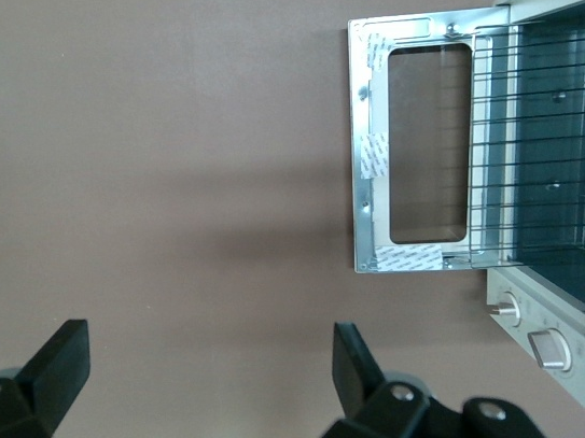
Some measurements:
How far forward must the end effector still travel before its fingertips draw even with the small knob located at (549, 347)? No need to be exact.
8 in
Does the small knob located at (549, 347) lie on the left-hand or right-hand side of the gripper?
Right
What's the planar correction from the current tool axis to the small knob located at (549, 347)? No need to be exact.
11 in to the right, then 5 in down
